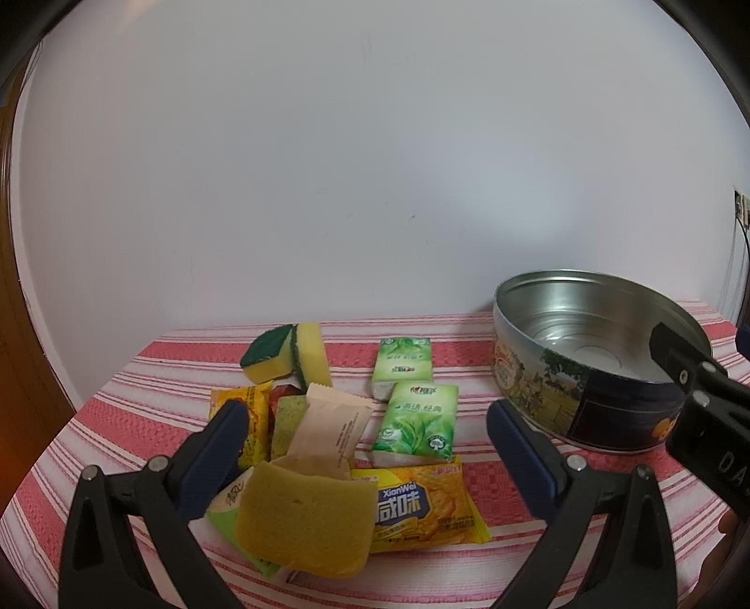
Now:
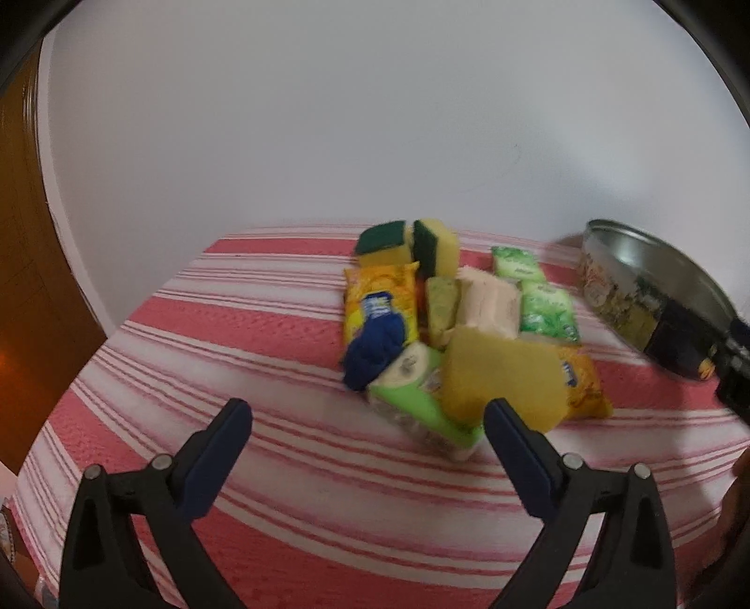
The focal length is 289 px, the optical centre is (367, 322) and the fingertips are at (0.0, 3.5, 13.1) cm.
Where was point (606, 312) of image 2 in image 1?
[516, 396]
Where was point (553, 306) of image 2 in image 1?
[423, 413]
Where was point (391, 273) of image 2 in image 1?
[243, 396]
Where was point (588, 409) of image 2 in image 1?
[445, 539]
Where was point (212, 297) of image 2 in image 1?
[132, 405]
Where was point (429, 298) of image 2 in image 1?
[276, 420]
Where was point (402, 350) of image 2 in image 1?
[238, 476]
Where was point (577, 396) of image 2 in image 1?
[424, 529]
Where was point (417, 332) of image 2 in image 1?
[259, 457]
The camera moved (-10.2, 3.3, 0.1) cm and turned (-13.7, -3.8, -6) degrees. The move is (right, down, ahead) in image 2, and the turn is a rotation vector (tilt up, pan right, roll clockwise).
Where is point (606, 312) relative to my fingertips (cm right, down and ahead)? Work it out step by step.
In image 1: (516, 396)
Lens distortion: too large to triangulate
Depth by eye ≈ 21.3 cm
Right of the camera ≈ 23.7 cm
Down from the camera ≈ -1.0 cm
Offset = (right, down, depth) − fingertips = (23.7, -1.0, 21.3) − (0.0, 3.5, 13.1) = (23.7, -4.5, 8.2) cm
Between the fingers? no
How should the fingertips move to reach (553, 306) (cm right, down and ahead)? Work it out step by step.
In image 1: (423, 413)
Lens distortion: too large to triangulate
Depth by eye ≈ 20.0 cm
Right of the camera ≈ 15.2 cm
Down from the camera ≈ -1.3 cm
Offset = (right, down, depth) − fingertips = (15.2, -1.3, 20.0) − (0.0, 3.5, 13.1) = (15.2, -4.8, 6.9) cm
Between the fingers? no
